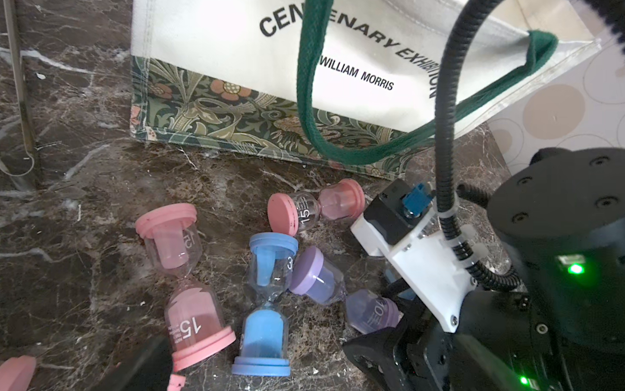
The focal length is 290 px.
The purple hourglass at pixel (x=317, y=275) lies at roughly 10.1 inches from the camera.
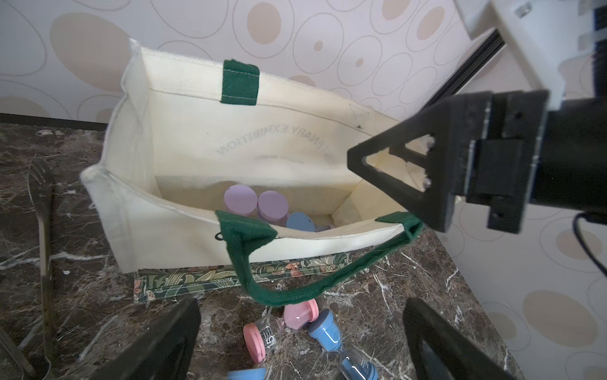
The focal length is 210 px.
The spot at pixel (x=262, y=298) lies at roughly 8.7 inches from the camera.
